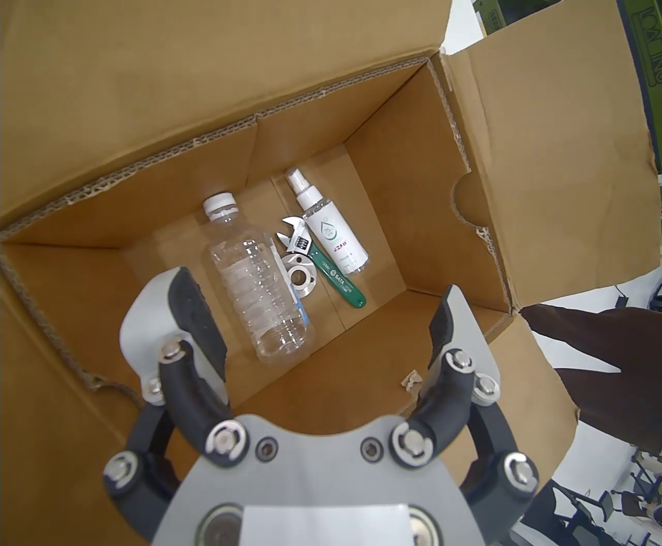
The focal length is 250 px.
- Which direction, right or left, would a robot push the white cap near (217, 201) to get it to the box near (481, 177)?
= right
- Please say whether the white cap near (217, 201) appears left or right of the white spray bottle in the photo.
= left
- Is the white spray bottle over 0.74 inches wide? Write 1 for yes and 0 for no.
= 1
